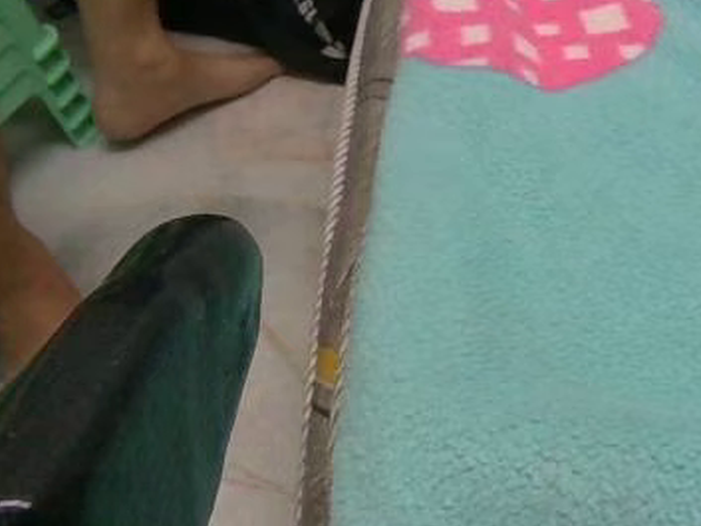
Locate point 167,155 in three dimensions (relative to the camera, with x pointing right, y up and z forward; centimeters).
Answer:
(-20.6, 12.4, 96.2)

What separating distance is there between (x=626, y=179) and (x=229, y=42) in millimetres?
916

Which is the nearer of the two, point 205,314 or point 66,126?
point 205,314

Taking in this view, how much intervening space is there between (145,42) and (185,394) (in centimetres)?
88.7

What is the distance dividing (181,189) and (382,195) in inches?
27.74

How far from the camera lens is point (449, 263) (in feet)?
0.760

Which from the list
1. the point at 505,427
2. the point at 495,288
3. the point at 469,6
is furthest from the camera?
the point at 469,6

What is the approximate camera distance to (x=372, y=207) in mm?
246

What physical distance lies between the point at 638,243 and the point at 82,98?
861mm

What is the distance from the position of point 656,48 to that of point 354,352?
0.588ft

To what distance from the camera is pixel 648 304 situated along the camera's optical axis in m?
0.214

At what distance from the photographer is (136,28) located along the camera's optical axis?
0.894 meters

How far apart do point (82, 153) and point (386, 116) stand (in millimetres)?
775

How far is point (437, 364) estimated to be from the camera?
208 mm

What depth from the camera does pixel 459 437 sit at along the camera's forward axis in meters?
0.194

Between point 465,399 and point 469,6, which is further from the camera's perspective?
point 469,6

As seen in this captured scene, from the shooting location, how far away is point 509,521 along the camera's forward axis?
0.180 metres

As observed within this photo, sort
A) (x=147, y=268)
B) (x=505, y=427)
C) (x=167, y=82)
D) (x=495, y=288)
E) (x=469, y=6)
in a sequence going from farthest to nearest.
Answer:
(x=167, y=82), (x=469, y=6), (x=495, y=288), (x=505, y=427), (x=147, y=268)

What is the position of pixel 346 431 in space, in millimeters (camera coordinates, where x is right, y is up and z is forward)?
(-1, -40, 198)

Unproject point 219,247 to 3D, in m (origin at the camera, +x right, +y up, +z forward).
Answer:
(-0.015, 0.002, 0.096)

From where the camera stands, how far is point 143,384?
0.070 metres

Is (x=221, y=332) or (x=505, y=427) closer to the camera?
(x=221, y=332)

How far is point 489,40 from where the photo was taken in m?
0.302
